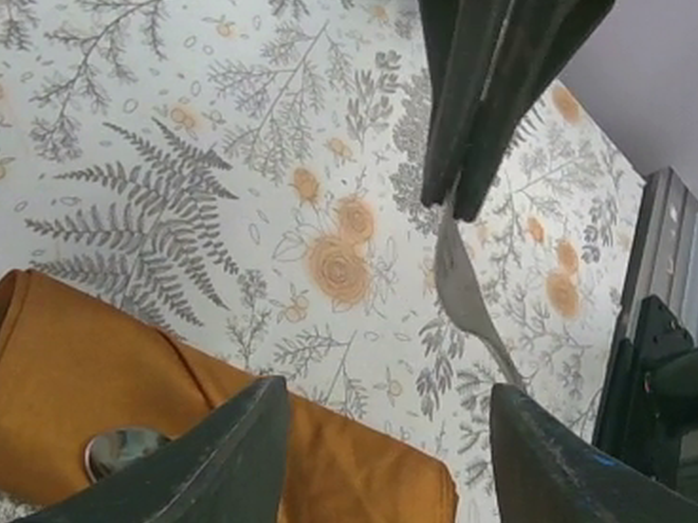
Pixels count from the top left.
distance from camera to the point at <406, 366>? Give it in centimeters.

44.8 cm

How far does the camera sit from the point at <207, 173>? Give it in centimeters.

41.4 cm

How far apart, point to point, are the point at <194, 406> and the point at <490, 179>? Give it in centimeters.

22.7 cm

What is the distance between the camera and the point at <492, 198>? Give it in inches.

22.5 in

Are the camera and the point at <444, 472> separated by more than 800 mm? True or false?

false

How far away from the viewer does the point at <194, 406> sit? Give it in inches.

13.2 in

